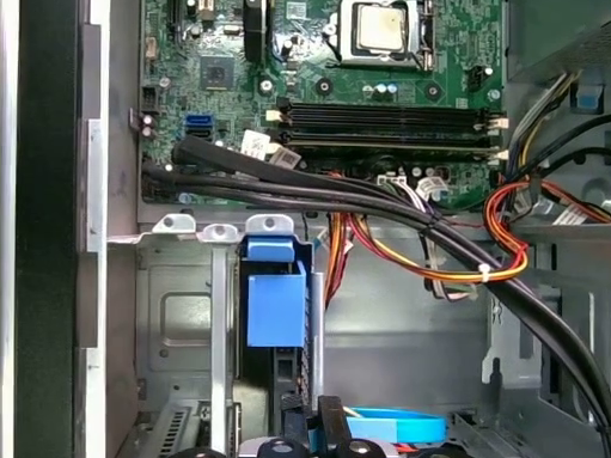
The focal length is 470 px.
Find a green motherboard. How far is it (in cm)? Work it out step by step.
Position in the image: (196, 67)
Edges: (142, 49), (502, 49)
Size in the image = 502 − 142 = 360 px
Real size ≈ 24.7 cm
Depth = focal length × real size / size in the image = 470 × 24.7 / 360 = 32.2 cm
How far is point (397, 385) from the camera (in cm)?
33.6
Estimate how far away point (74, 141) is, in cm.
15.1
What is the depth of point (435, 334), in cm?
34.0
